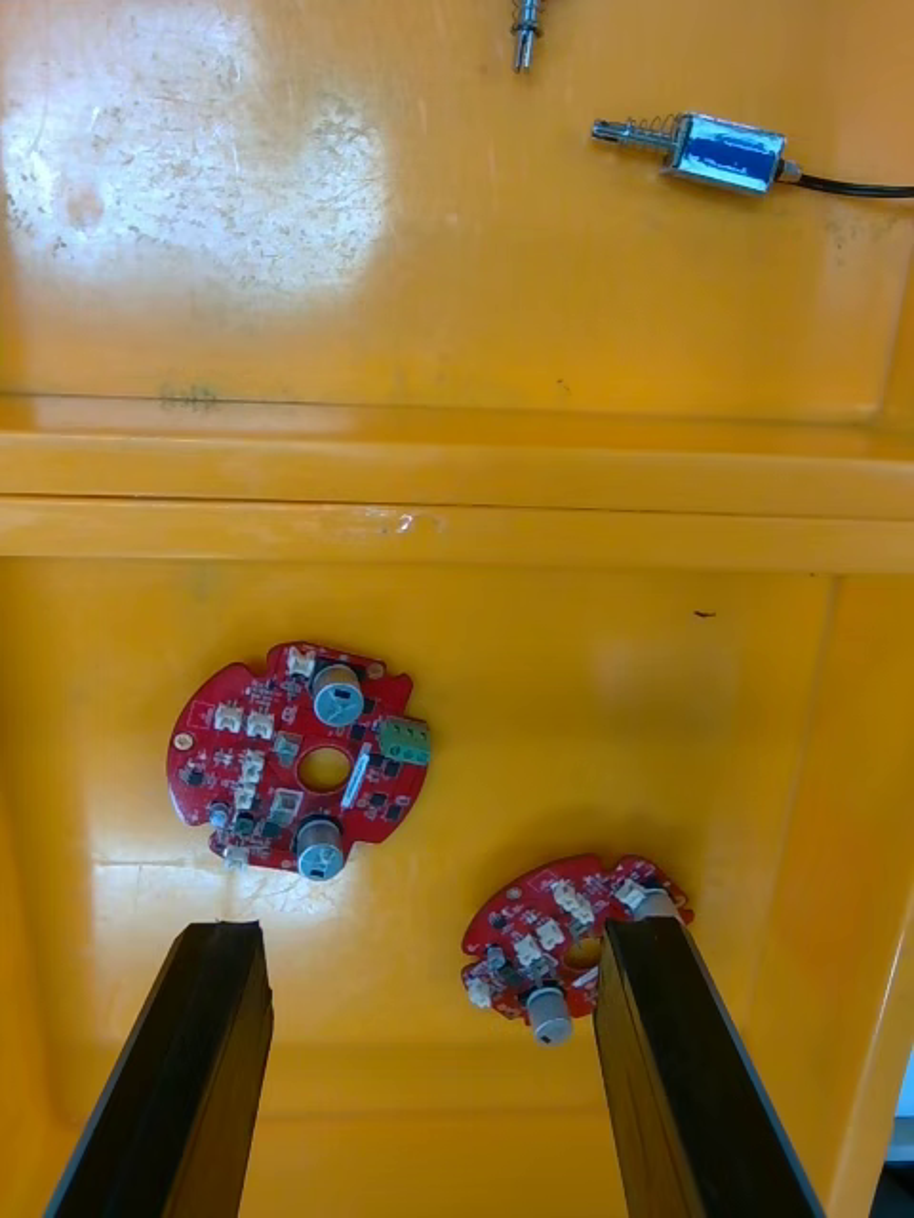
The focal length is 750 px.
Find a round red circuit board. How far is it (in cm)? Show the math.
Location: (238, 754)
Endpoints: (172, 798), (410, 718)
Size in the image = sqrt((410 - 172)**2 + (798 - 718)**2) = 251 px
True size ~ 8.9 cm
Distance = focal length * true size / size in the image = 750 * 8.9 / 251 = 26.6 cm
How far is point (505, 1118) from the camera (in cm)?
33.1
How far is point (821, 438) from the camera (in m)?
0.23
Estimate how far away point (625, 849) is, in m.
0.30
